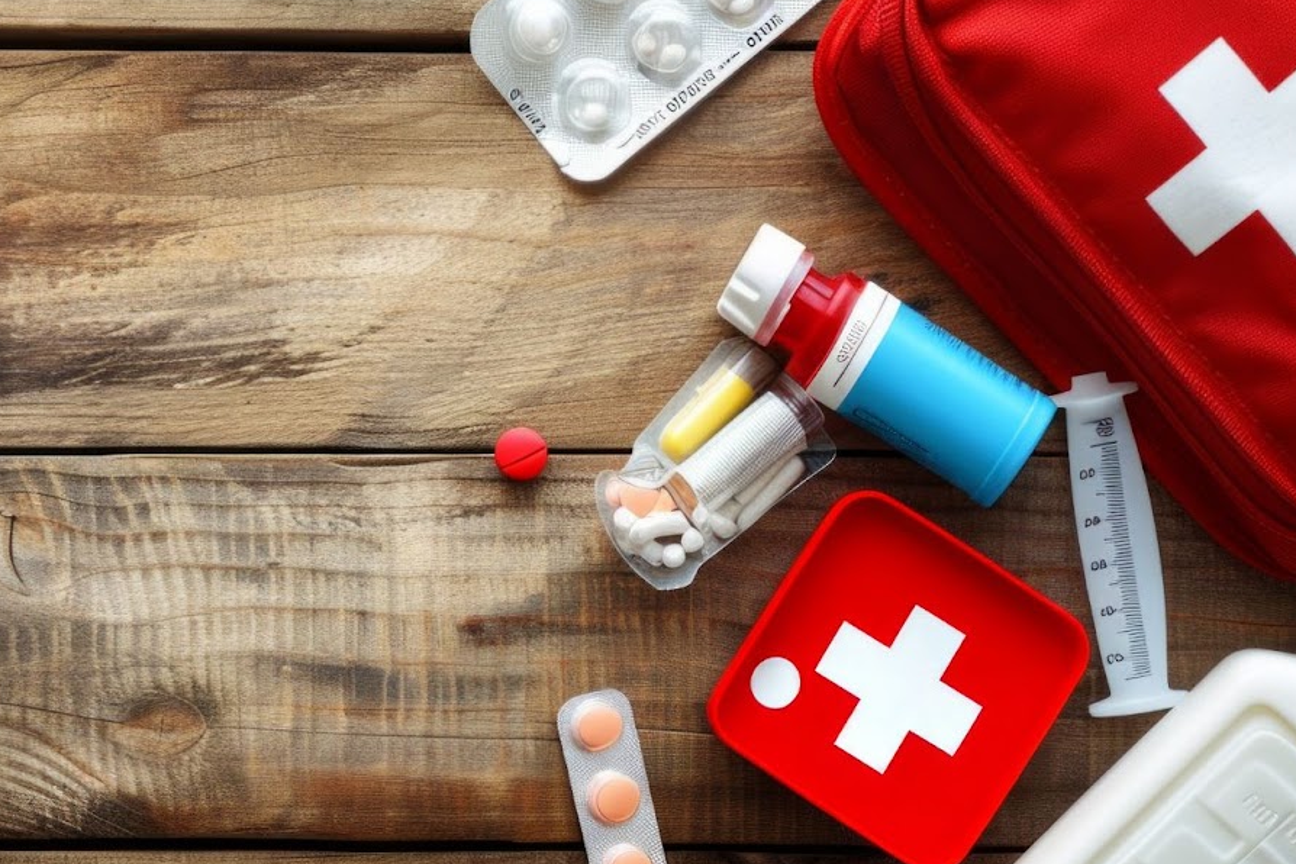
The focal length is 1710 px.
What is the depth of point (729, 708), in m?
0.402
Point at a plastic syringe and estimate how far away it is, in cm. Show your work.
Position in the image: (1118, 547)
Opposite edges: (1090, 374), (1141, 711)
Size in pixels = √((1141 − 1090)² + (711 − 374)²) = 341 px
True size ≈ 8.0 cm
Depth = focal length × true size ÷ size in pixels = 1710 × 8.0 ÷ 341 = 40.1 cm
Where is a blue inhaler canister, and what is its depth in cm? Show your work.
Position in the image: (886, 366)
Opposite edges: (738, 266), (1025, 460)
Size in pixels = √((1025 − 738)² + (460 − 266)²) = 346 px
True size ≈ 7.9 cm
Depth = focal length × true size ÷ size in pixels = 1710 × 7.9 ÷ 346 = 39.0 cm
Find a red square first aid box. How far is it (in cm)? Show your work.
Position in the image: (900, 679)
Opposite edges: (793, 563), (1006, 795)
Size in pixels = √((1006 − 793)² + (795 − 563)²) = 315 px
True size ≈ 7.4 cm
Depth = focal length × true size ÷ size in pixels = 1710 × 7.4 ÷ 315 = 40.2 cm
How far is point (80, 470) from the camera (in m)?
0.407
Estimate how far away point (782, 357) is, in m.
0.409
